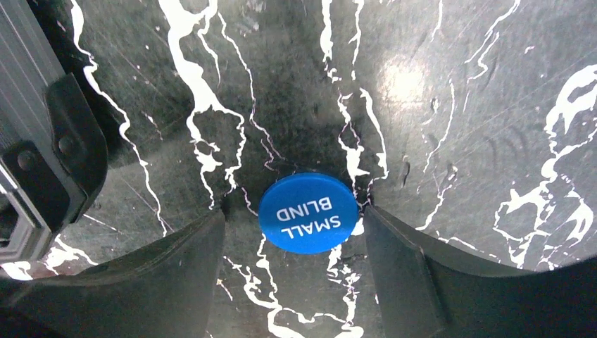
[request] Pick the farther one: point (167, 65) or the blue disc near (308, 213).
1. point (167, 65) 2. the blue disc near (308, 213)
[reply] 2.
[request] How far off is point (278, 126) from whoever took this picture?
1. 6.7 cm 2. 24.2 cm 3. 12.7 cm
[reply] 3.
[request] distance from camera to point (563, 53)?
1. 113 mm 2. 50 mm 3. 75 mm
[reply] 1.
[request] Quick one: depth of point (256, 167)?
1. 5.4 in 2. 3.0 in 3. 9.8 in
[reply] 1.
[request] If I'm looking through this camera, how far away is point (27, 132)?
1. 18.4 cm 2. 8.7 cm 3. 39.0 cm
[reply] 2.
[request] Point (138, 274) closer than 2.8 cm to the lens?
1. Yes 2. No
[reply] 2.
